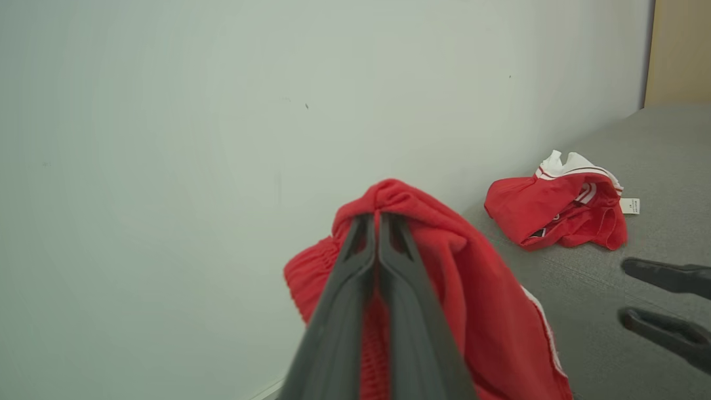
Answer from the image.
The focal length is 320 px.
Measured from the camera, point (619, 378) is 38.7 centimetres away.
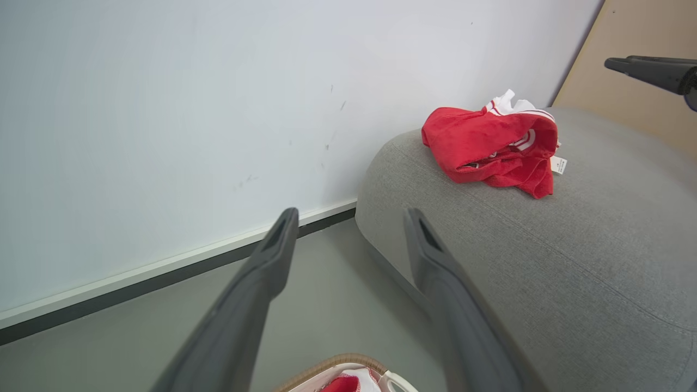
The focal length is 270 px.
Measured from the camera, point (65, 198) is 34.3 centimetres away.
